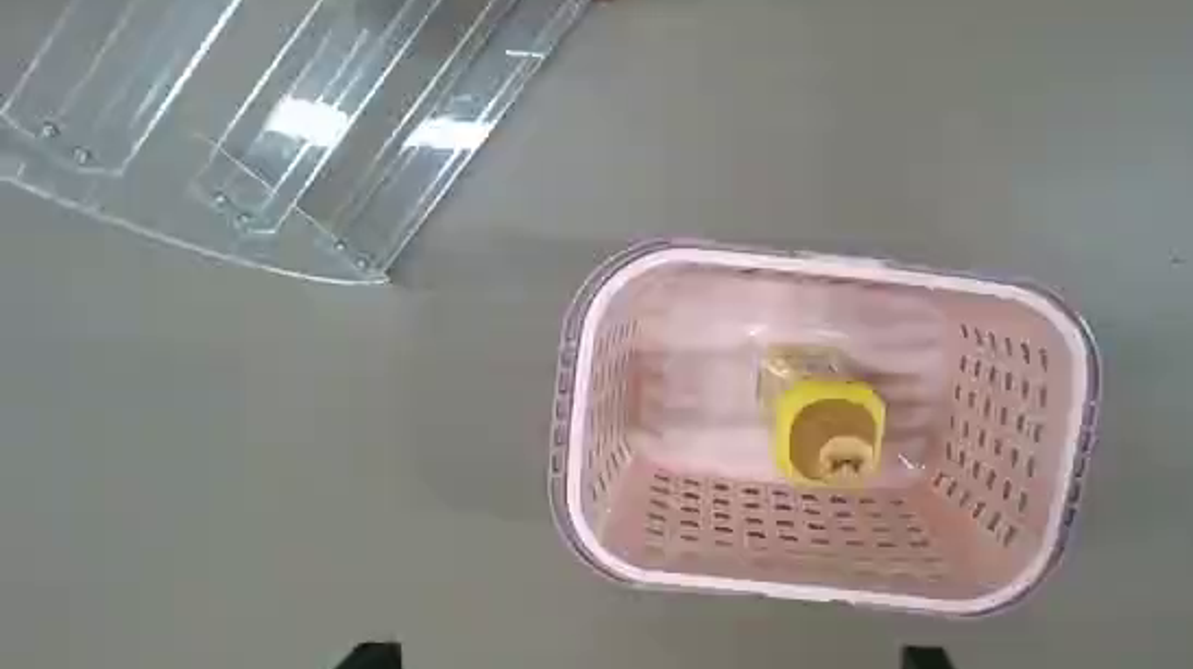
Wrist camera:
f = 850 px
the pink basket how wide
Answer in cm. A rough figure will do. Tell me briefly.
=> The estimated width of the pink basket is 20 cm.
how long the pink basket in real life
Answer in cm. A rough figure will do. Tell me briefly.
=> The actual length of the pink basket is close to 30 cm.
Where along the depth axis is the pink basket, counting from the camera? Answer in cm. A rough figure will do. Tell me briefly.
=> The range from the camera to the pink basket is 60 cm.
